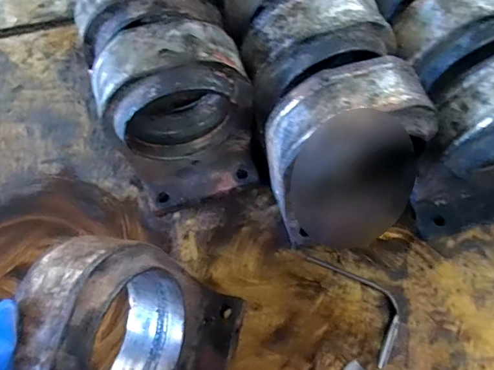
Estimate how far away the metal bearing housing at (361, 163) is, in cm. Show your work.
Edges: (351, 63), (351, 247)
Actual span ≈ 27.7 cm
Span in pixels = 247 - 63 = 184 px
Focal length ≈ 420 px
Depth = focal length * actual span / span in pixels = 420 * 27.7 / 184 = 63.2 cm
